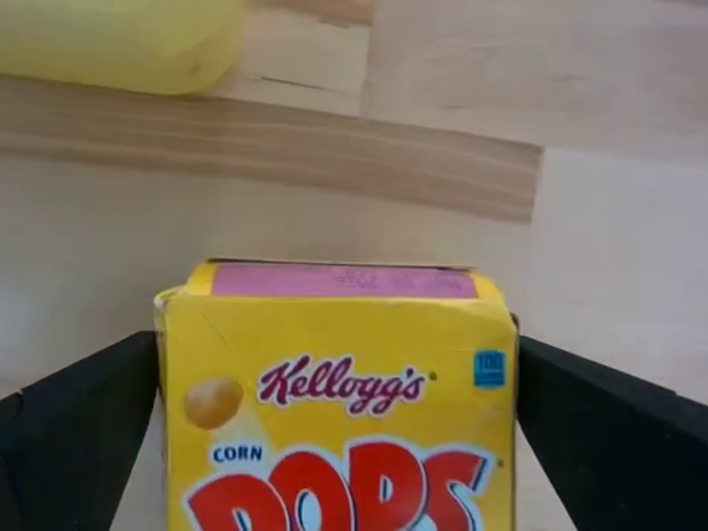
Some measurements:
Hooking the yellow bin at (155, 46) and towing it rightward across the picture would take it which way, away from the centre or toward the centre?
toward the centre
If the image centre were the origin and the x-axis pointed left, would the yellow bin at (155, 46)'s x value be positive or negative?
positive
